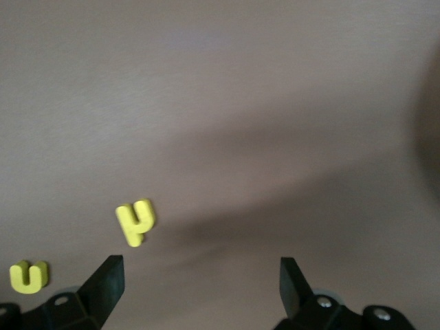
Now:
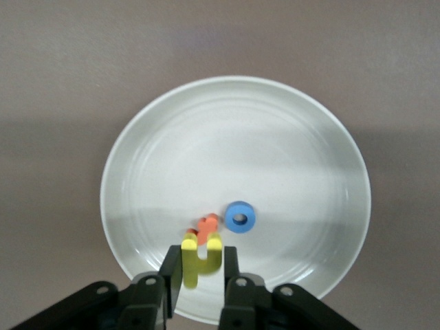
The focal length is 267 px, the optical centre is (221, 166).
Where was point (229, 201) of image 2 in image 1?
out of view
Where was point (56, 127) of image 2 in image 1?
[360, 89]
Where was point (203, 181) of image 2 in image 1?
out of view
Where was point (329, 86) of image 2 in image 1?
out of view
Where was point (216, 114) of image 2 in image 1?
out of view
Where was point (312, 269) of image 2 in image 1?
out of view
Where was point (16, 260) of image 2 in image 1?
[333, 262]
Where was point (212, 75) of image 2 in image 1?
out of view
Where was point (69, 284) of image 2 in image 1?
[394, 268]
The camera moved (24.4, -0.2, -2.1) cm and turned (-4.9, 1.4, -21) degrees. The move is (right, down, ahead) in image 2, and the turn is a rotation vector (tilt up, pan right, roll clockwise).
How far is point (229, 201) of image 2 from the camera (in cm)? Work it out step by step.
In image 1: out of view, so can't triangulate
Estimated depth ≈ 21.4 cm
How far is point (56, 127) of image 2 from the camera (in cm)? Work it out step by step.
In image 1: (360, 89)
Lens distortion: small
With the camera's turn undone = (360, 89) rotated by (4.9, -1.4, 21) degrees = (377, 120)
Parallax in x = 377 − 56 = 321 px
Pixels from centre = 377 − 221 = 156 px
Depth = (focal length × move right − pixels from centre × move ahead) ÷ parallax = (267 × 24.4 − 156 × (-2.1)) ÷ 321 = (6514.8 − (-327.6)) ÷ 321 = 6842.4 ÷ 321 = 21.3 cm
